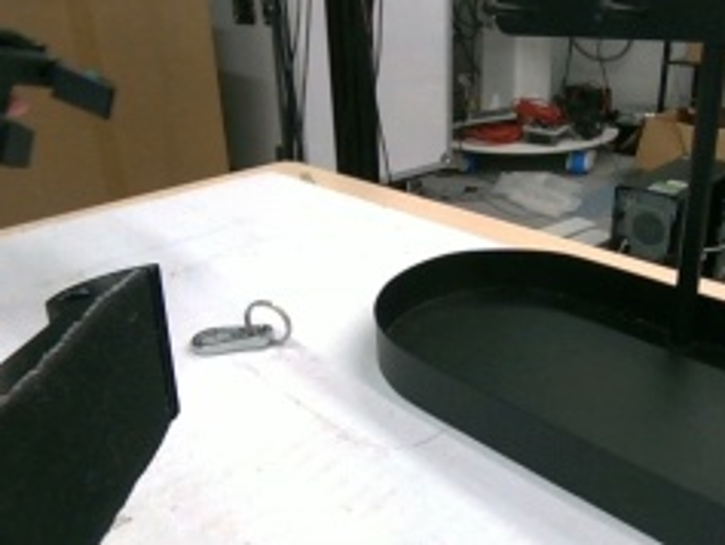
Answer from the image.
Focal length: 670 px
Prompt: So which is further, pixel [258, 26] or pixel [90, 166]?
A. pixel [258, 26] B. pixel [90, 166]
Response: A.

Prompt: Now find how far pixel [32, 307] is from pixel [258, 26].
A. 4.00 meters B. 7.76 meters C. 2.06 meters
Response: C.

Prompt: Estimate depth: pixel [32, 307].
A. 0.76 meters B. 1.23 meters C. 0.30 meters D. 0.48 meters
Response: D.

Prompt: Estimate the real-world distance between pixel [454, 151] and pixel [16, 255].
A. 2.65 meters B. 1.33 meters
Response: A.

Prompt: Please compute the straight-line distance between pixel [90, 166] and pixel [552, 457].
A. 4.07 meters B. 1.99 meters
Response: B.

